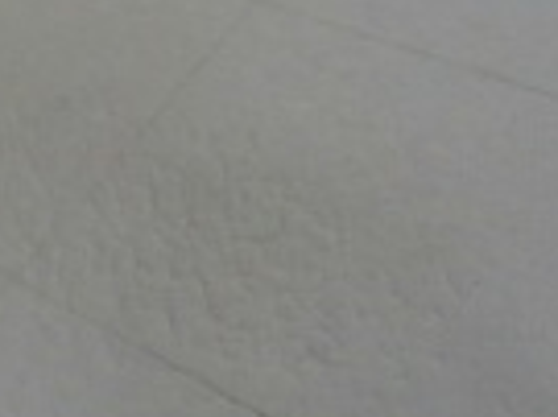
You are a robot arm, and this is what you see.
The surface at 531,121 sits 20.1 cm from the camera.
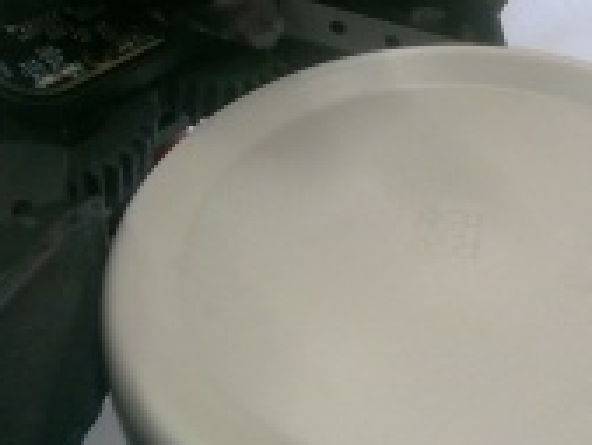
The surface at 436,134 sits 9.1 cm from the camera.
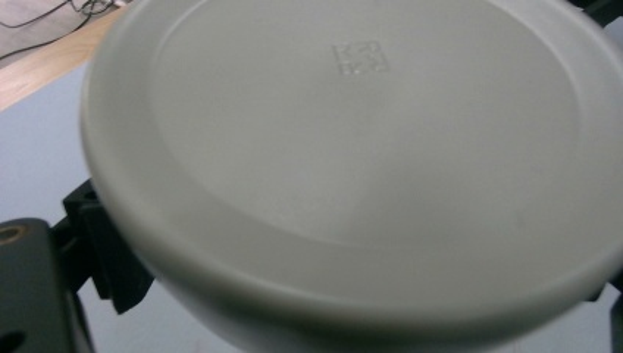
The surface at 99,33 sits 37.2 cm from the camera.
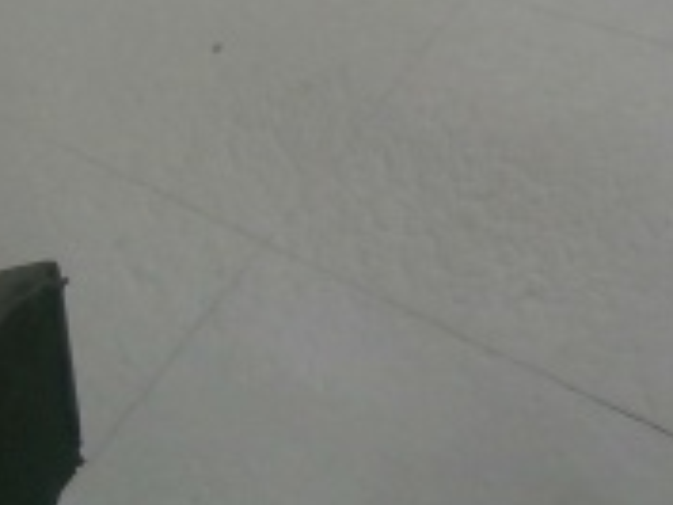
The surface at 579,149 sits 18.4 cm from the camera.
